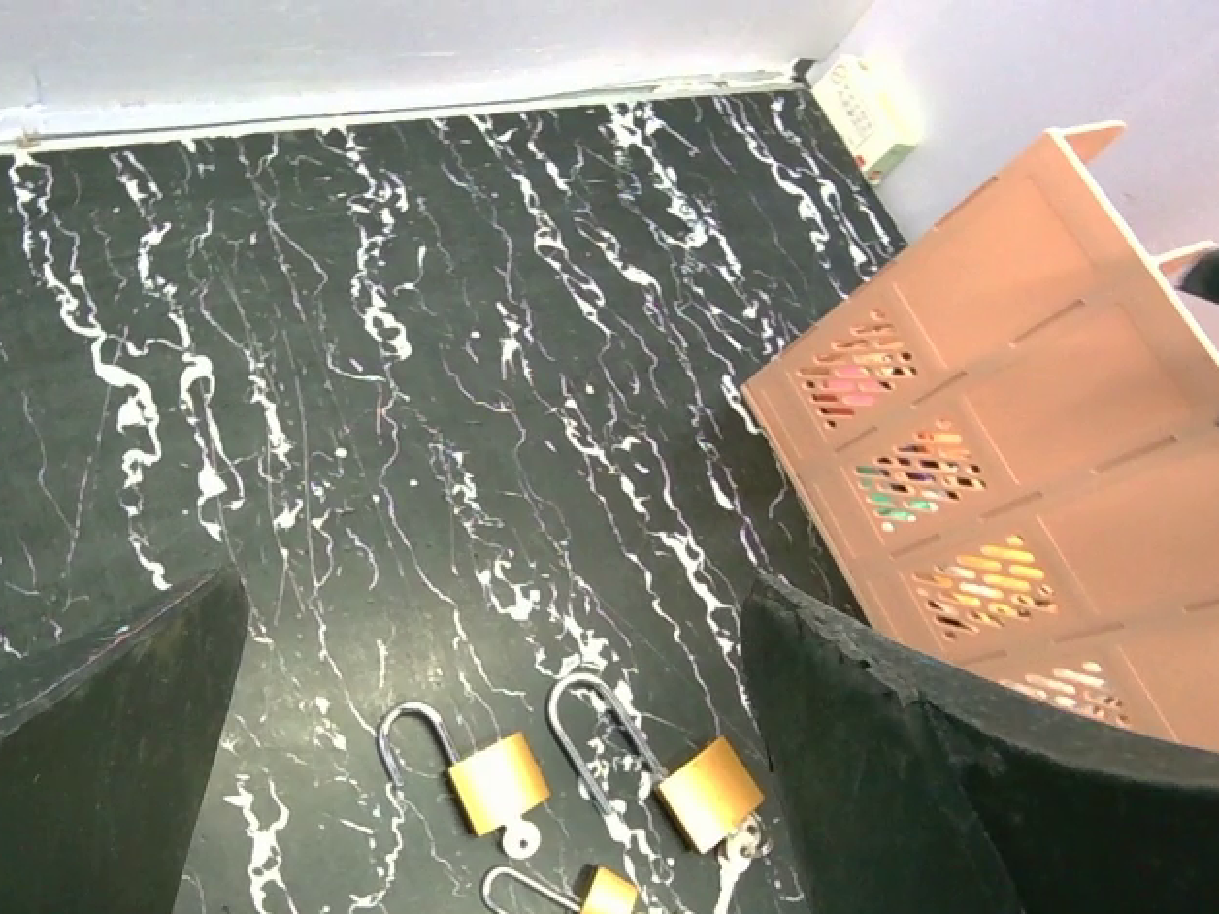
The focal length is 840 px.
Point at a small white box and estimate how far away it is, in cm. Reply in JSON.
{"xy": [870, 113], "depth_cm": 81.4}
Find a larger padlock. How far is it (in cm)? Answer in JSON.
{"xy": [711, 792], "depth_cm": 49.8}
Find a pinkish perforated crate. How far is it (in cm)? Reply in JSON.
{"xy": [1051, 486], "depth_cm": 46.7}
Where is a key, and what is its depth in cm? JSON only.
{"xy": [521, 841], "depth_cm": 46.6}
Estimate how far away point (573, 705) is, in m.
0.51
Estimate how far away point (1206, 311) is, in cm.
64.3
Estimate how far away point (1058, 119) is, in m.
0.70
